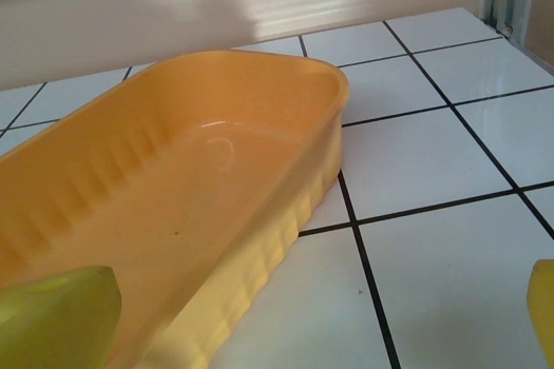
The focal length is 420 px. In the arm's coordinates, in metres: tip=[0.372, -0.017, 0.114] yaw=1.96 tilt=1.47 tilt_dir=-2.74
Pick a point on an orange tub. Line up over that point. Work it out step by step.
Orange tub: pixel (180, 182)
Going straight down, the gripper lands: below the image
Gap right in the image ≈ -0.107 m
Gap up in the image ≈ 0.166 m
Image right, in the arm's axes = (cos(yaw), sin(yaw)) = (cos(1.96), sin(1.96)) = (-0.379, 0.925)
Image up, in the arm's axes = (-sin(yaw), cos(yaw)) = (-0.925, -0.379)
Move = gap right · image right + gap up · image up = -0.107 · (-0.379, 0.925) + 0.166 · (-0.925, -0.379) = (-0.113, -0.162) m
New position = tip + move = (0.372, -0.017) + (-0.113, -0.162) = (0.259, -0.179) m
Length of the move = √((-0.113)² + (-0.162)²) = 0.198 m
Lined up to begin with (within 0.02 m)? 0.198 ≥ 0.02, so no
